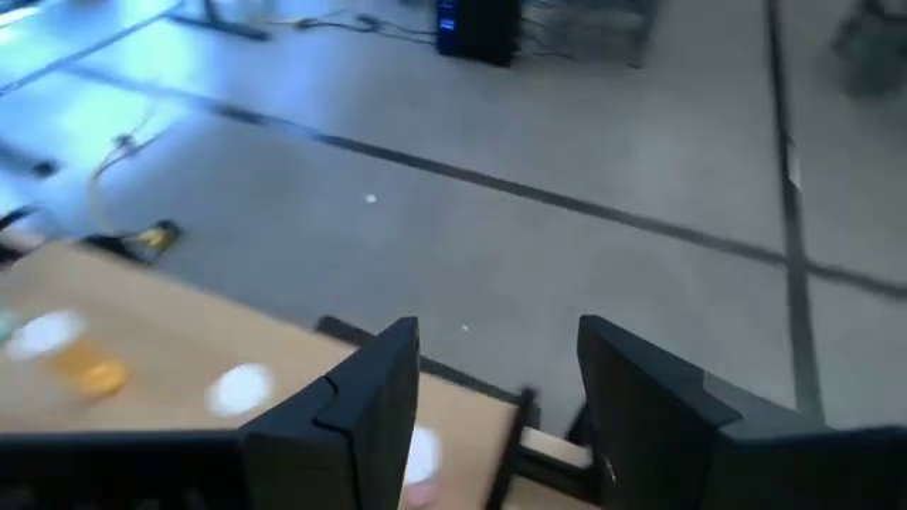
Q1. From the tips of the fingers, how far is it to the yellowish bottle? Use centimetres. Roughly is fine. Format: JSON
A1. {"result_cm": 27}

